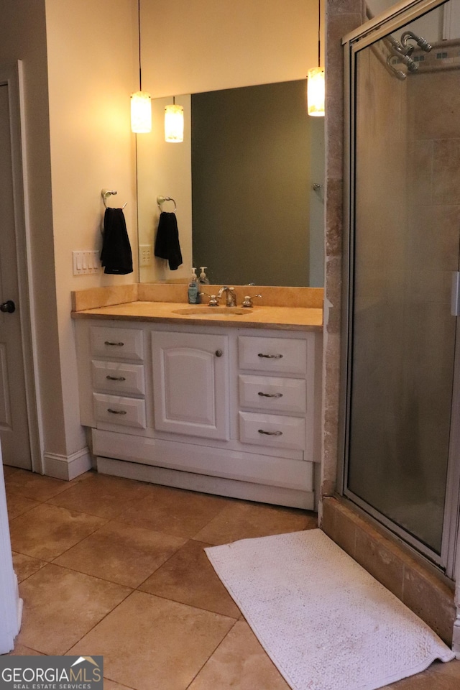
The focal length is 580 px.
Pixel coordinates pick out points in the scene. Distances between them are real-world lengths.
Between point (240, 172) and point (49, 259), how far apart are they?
42.5 inches

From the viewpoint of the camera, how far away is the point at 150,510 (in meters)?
2.65

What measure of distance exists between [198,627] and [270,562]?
441mm

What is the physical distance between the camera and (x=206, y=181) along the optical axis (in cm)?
317

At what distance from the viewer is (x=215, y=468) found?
2.75 metres

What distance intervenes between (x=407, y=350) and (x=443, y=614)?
32.5 inches

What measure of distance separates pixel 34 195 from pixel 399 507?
83.5 inches

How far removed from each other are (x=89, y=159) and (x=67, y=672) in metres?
2.30

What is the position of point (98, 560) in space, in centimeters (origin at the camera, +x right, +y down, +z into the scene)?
(-50, 83, 224)

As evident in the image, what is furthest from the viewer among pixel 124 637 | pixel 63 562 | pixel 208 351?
pixel 208 351

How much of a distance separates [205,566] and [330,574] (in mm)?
464

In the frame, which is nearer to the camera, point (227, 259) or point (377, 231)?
point (377, 231)

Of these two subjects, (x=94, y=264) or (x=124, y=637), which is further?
(x=94, y=264)

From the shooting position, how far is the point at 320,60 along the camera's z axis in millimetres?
2828

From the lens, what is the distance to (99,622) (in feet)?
6.14

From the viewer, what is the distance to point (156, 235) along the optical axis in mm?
3363

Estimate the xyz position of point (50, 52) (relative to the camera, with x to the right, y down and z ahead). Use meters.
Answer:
(-0.82, -1.33, 2.66)

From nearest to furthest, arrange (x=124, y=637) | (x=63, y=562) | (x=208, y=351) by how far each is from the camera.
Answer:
(x=124, y=637), (x=63, y=562), (x=208, y=351)

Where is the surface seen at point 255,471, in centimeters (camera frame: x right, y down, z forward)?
(12, 57, 265)

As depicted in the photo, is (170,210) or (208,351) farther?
(170,210)

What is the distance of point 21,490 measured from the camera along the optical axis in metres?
2.87

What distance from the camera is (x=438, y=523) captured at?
6.11ft

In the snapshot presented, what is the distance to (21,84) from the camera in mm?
2715
